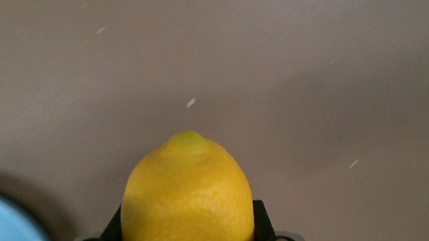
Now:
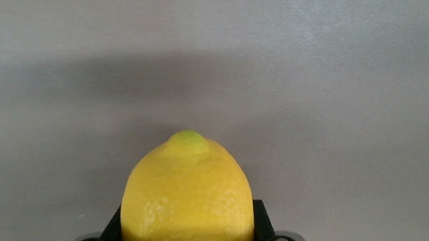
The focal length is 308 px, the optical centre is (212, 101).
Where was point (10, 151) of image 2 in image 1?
[273, 22]
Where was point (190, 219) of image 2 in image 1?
moved
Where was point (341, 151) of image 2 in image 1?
out of view
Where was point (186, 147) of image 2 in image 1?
moved
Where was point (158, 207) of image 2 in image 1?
moved
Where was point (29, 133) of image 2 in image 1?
[285, 1]
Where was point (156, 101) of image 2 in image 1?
out of view
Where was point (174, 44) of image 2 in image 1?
out of view
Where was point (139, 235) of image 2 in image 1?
moved
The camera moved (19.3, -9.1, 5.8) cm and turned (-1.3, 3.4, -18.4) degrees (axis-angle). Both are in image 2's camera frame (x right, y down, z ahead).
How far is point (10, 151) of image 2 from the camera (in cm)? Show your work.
In image 1: (273, 22)
Lens distortion: small
Without the rotation = (273, 22) rotated by (1.3, -3.4, 18.4) degrees = (277, 36)
Parallax in x = 277 − 10 = 267 px
Pixels from centre = 277 − 212 = 65 px
Depth = (focal length × move right − pixels from centre × move ahead) / parallax = (308 × 19.3 − 65 × 5.8) / 267 = (5944.4 − 377) / 267 = 5567.4 / 267 = 20.9 cm
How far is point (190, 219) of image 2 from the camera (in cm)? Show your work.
In image 1: it moved, so can't triangulate
Depth ≈ 11.5 cm
